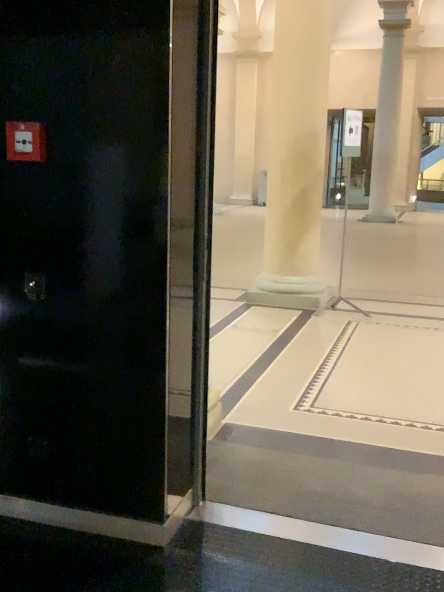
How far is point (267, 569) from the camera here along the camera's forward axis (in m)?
2.51

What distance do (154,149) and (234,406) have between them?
2061 mm

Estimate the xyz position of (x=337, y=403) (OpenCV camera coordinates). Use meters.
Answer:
(0.67, 0.62, 4.17)

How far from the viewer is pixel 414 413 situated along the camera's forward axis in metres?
4.03

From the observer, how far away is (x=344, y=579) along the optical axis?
2.46 m

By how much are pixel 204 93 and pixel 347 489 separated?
177 cm

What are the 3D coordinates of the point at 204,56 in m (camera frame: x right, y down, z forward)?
(-0.06, -0.87, 2.58)

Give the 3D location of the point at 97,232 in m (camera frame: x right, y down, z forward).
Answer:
(-0.44, -0.22, 2.49)

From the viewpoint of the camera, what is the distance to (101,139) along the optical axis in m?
2.41

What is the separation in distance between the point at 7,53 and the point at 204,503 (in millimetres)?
1894

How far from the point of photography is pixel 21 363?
2.67m

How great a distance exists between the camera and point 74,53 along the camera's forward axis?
93.6 inches

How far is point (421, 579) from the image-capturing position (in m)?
2.47

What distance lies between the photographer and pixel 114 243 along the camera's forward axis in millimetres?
2488

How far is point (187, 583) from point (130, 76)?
5.63 feet

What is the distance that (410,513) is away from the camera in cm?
293
